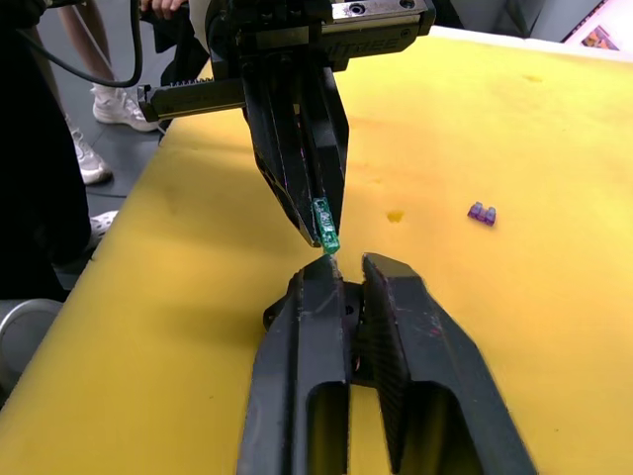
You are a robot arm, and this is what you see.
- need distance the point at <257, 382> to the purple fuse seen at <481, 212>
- About 256mm
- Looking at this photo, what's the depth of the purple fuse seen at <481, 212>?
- About 280mm
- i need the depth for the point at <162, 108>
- About 163mm
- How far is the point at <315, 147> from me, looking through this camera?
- About 136mm
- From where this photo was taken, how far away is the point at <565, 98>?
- About 421mm
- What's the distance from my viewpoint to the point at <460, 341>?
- About 67mm
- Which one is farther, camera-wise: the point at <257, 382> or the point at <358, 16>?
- The point at <358, 16>
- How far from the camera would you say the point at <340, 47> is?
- About 153mm
